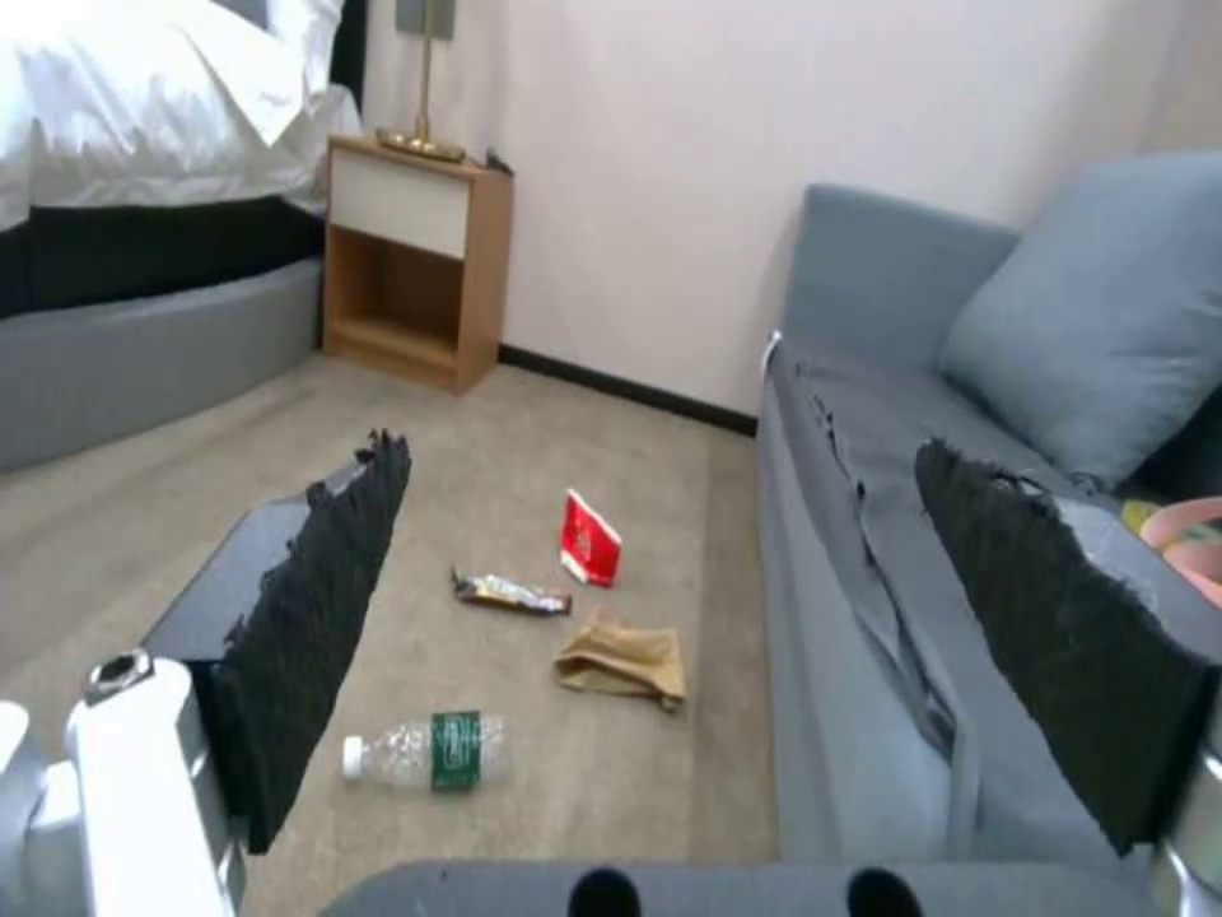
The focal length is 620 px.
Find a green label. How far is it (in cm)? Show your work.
Location: (456, 730)
Edges: (432, 751), (480, 751)
Size in pixels = 480 − 432 = 48 px
True size ≈ 5.3 cm
Distance = focal length × true size ÷ size in pixels = 620 × 5.3 ÷ 48 = 68.5 cm
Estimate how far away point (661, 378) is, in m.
1.907
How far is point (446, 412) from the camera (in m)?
1.571
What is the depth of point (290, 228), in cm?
153.7
